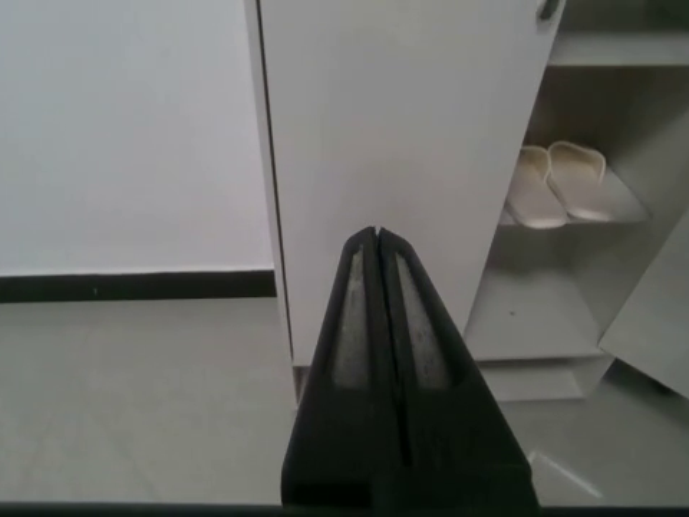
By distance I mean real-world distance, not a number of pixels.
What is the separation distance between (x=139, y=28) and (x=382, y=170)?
374 millimetres

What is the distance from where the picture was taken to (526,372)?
75.6cm

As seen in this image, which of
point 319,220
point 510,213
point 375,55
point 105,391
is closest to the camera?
point 375,55

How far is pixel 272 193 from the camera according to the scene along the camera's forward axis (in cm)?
42.2

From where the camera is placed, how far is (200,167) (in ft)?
2.284

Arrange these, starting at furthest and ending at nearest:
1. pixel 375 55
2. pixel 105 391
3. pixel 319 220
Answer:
pixel 105 391, pixel 319 220, pixel 375 55

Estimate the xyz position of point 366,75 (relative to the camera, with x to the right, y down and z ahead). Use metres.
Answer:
(0.017, -0.143, 0.367)

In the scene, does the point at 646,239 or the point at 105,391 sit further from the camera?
the point at 105,391

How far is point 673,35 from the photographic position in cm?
48.2

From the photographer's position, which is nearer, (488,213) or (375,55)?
(375,55)

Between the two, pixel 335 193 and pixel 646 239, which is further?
pixel 646 239

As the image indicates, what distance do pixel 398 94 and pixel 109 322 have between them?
0.687 m

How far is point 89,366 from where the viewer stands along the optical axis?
76.4 cm

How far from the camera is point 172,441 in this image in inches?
26.79

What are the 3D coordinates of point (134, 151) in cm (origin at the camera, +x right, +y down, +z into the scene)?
(-30.4, -15.4, 67.2)

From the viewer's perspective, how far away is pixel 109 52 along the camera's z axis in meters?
0.583

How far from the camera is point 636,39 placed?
0.471 metres

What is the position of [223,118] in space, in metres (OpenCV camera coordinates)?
(-0.169, -0.193, 0.647)

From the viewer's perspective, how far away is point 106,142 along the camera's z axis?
66.1cm

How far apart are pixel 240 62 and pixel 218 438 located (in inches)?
20.72

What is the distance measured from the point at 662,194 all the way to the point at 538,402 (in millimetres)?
366

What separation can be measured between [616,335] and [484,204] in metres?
0.318

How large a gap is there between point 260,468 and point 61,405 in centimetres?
33.4
